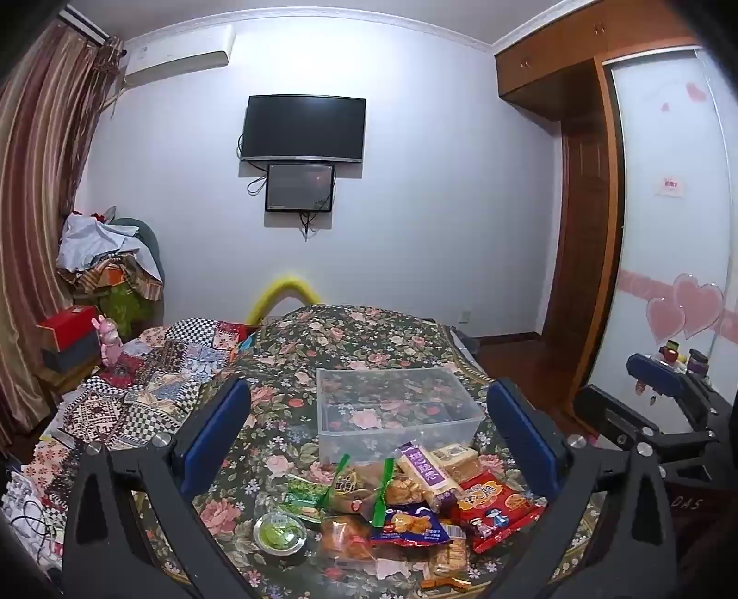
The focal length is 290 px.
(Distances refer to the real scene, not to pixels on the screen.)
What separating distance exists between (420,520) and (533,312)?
8.129 ft

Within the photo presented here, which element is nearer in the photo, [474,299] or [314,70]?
[314,70]

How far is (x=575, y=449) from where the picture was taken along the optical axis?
0.200 feet

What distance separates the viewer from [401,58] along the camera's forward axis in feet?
4.635

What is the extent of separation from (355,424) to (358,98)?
171.6 centimetres

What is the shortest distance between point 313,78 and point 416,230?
1.230 meters

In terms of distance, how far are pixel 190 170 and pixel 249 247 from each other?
64.8 centimetres

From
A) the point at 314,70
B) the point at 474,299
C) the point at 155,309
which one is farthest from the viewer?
the point at 474,299

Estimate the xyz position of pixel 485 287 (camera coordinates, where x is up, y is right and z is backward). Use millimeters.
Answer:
(94, 894, -2057)

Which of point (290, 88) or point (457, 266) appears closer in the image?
point (290, 88)

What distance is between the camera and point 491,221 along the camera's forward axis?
1902 millimetres

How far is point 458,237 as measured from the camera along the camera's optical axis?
6.182 feet

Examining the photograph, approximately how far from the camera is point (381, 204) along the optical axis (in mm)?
1707

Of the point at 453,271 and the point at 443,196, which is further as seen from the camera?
the point at 453,271

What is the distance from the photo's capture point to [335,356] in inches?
30.28

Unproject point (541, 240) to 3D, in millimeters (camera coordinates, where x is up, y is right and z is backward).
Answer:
(497, 1457, -2051)

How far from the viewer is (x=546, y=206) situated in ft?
6.461

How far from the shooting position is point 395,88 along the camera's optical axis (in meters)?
1.481

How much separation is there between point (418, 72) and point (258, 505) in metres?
2.222

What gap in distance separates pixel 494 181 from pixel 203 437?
2.193 m

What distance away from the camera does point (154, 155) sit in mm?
1267

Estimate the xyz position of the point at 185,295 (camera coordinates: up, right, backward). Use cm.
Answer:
(2.4, -119.4, -157.4)

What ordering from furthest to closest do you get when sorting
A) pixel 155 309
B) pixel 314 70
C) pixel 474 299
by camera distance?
pixel 474 299, pixel 155 309, pixel 314 70
